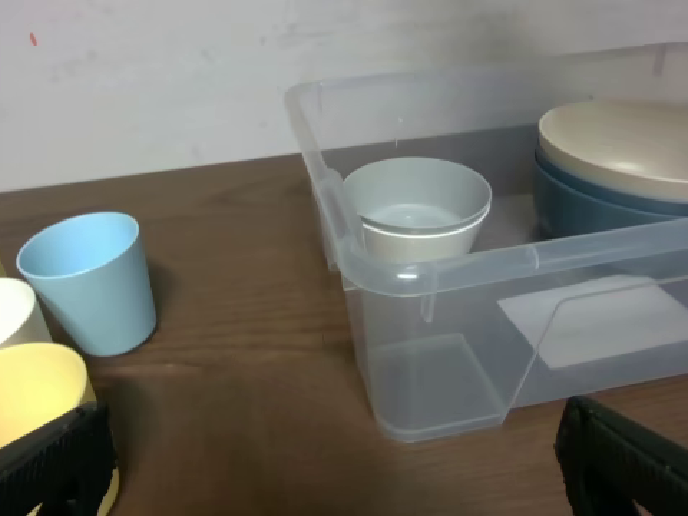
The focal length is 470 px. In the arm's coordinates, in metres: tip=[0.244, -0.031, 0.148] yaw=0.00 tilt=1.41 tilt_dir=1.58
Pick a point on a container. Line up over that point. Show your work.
Container: pixel (473, 321)
Going straight down, the gripper lands: below the picture
Gap right in the picture ≈ 0.064 m
Gap up in the picture ≈ 0.094 m
Picture right, in the arm's axes = (cos(yaw), sin(yaw)) = (cos(0.00), sin(0.00)) = (1.000, 0.000)
Picture up, in the arm's axes = (-sin(yaw), cos(yaw)) = (0.000, 1.000)
Move = gap right · picture right + gap up · picture up = 0.064 · (1.000, 0.000) + 0.094 · (0.000, 1.000) = (0.064, 0.094) m
New position = tip + move = (0.244, -0.031) + (0.064, 0.094) = (0.308, 0.063) m
Length of the move = √(0.064² + 0.094²) = 0.114 m
Lined up before the move (within 0.02 m)? 0.114 ≥ 0.02, so no
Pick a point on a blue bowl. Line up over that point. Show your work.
Blue bowl: pixel (588, 187)
Going straight down, the gripper lands: below the picture
Gap right in the picture ≈ 0.183 m
Gap up in the picture ≈ 0.238 m
Picture right, in the arm's axes = (cos(yaw), sin(yaw)) = (cos(0.00), sin(0.00)) = (1.000, 0.000)
Picture up, in the arm's axes = (-sin(yaw), cos(yaw)) = (0.000, 1.000)
Move = gap right · picture right + gap up · picture up = 0.183 · (1.000, 0.000) + 0.238 · (0.000, 1.000) = (0.183, 0.238) m
New position = tip + move = (0.244, -0.031) + (0.183, 0.238) = (0.427, 0.207) m
Length of the move = √(0.183² + 0.238²) = 0.300 m
Lined up before the move (within 0.02 m)? 0.300 ≥ 0.02, so no
